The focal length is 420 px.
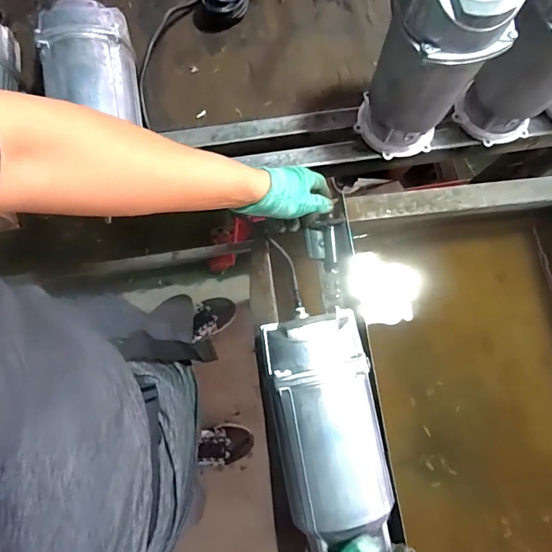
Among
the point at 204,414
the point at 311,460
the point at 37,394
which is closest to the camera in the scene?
the point at 37,394

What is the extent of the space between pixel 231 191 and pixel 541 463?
747 mm

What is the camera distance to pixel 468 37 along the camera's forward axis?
1.383 feet

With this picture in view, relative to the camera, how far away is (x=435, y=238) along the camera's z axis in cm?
80.5

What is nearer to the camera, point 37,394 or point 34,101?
point 37,394

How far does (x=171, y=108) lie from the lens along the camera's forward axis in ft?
2.22

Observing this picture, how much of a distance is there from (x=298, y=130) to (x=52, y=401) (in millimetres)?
544

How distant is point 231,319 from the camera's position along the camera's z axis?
1398mm

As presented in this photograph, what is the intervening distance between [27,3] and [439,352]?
102.4 cm

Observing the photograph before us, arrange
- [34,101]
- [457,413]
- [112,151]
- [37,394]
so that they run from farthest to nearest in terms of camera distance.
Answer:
[457,413], [112,151], [34,101], [37,394]

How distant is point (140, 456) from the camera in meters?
0.36

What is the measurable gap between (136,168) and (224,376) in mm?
1147

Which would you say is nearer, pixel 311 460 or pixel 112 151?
pixel 112 151

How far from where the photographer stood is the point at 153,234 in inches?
56.65

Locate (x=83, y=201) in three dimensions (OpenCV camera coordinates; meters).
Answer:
(-0.169, -0.067, 0.371)

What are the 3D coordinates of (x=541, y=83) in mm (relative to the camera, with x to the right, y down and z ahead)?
(359, -260, 535)

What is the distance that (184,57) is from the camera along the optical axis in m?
0.70

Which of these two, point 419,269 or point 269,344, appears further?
point 419,269

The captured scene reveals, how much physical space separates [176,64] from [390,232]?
0.47m

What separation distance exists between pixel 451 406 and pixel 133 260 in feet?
3.15

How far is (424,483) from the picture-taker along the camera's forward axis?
0.76 meters

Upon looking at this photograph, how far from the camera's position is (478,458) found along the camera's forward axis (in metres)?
0.80

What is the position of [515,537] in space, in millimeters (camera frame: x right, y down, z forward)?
(423, 458, 758)
